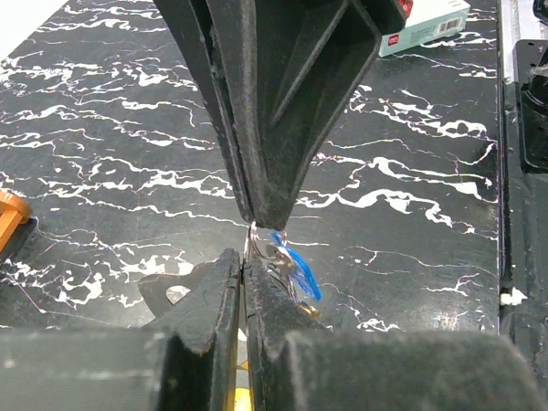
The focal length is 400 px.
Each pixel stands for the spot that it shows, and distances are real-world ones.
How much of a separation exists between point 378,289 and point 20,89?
0.559 m

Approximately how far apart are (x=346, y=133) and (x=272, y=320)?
0.359 metres

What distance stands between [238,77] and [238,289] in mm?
63

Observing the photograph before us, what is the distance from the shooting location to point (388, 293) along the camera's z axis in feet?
1.012

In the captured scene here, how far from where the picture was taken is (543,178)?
36.2 centimetres

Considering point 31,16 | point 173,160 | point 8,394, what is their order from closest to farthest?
point 8,394 < point 173,160 < point 31,16

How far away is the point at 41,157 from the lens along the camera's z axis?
45.0 cm

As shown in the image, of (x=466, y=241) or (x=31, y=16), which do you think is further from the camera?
(x=31, y=16)

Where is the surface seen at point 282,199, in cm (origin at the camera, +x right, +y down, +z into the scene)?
(0.3, -0.2, 13.9)

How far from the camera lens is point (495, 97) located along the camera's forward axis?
1.409 ft

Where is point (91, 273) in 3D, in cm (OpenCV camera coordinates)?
(-16.5, 6.2, 34.4)

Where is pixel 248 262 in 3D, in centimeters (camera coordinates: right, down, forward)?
(-0.8, 1.9, 12.9)

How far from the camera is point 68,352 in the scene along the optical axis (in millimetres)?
31

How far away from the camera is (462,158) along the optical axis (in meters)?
0.383

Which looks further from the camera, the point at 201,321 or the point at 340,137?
the point at 340,137

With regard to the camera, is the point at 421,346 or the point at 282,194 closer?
the point at 421,346

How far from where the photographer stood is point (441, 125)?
1.354 ft

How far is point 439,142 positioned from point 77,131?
412mm

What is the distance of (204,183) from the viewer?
0.397 metres

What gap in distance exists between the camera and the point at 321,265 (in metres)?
0.329

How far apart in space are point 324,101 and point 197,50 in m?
0.049

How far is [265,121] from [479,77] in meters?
0.413

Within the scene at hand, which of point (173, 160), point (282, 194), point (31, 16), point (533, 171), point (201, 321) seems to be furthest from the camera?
point (31, 16)
